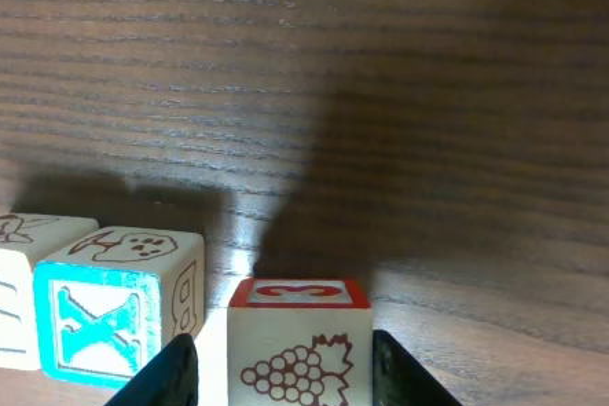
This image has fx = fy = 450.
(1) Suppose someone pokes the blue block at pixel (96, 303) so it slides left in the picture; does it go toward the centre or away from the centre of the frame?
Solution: Away from the centre.
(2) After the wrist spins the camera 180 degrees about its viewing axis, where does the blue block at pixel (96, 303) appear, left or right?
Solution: Right.
